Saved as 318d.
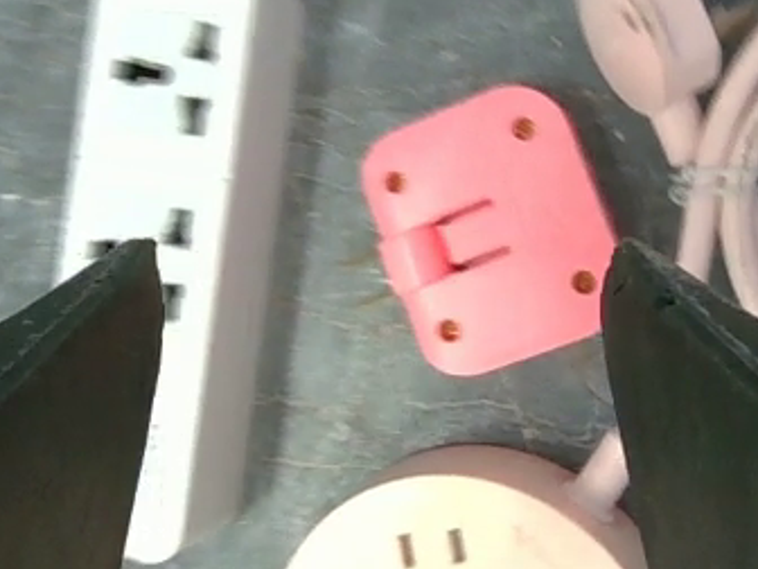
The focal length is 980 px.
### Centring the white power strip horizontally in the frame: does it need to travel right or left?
right

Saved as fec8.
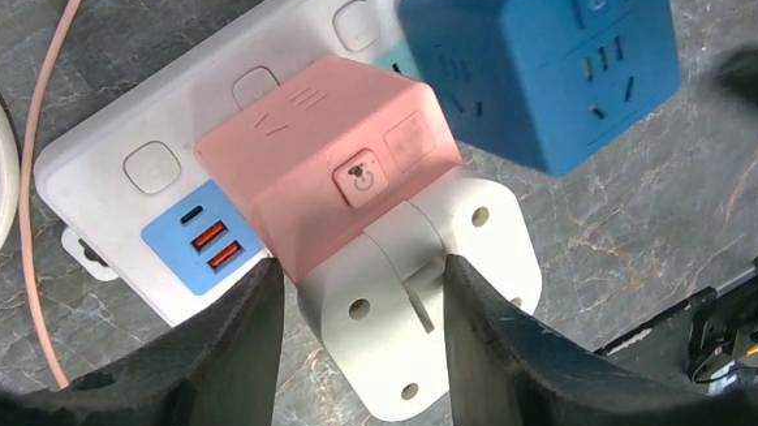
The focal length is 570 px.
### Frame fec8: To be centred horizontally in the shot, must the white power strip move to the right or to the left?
right

